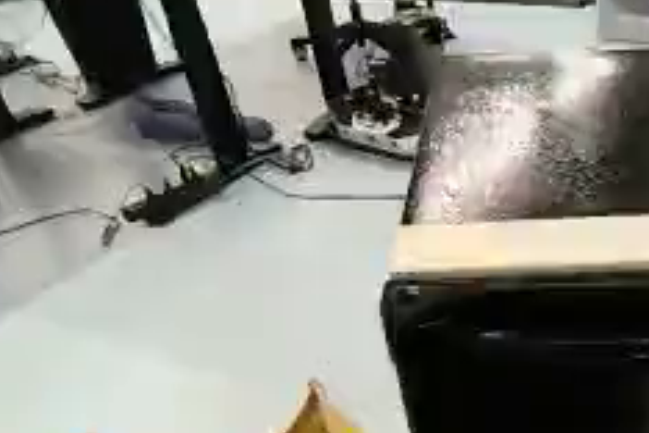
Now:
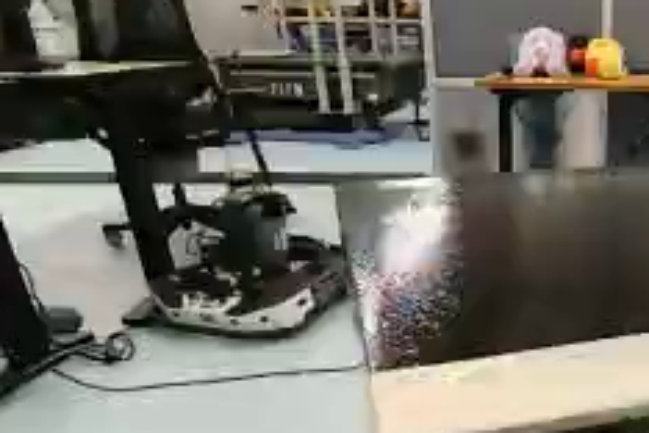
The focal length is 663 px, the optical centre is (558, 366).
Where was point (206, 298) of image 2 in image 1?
[371, 119]
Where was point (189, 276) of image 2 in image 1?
[359, 96]
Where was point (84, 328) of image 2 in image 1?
[274, 138]
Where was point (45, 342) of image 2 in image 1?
[244, 149]
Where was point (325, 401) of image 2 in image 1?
hidden
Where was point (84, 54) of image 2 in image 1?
out of view
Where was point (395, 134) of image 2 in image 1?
out of view
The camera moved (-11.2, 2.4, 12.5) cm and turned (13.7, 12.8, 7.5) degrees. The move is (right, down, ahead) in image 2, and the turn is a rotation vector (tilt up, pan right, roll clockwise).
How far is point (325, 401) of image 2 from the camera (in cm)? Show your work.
In image 1: hidden, so can't triangulate
Depth by eye ≈ 171.5 cm
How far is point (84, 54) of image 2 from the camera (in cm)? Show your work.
In image 1: out of view, so can't triangulate
Depth by eye ≈ 199.3 cm
